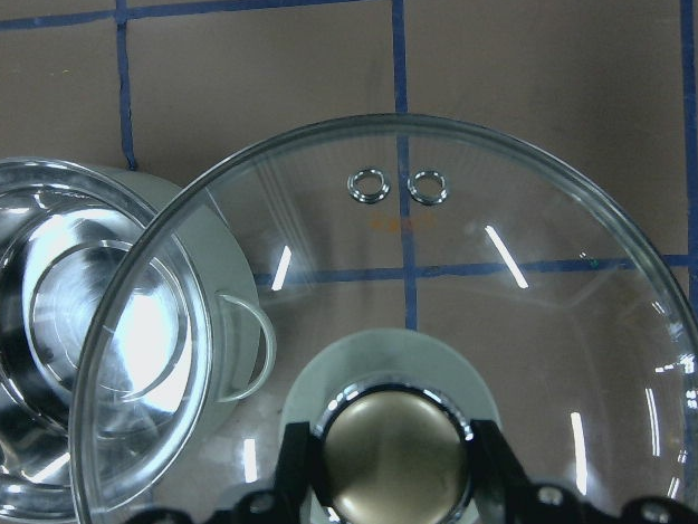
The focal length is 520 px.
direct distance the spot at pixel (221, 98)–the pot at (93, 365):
0.309 metres
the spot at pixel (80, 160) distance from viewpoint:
0.467 metres
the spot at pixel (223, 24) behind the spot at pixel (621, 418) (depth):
0.062 metres
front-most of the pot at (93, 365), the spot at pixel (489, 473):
the spot at pixel (489, 473)
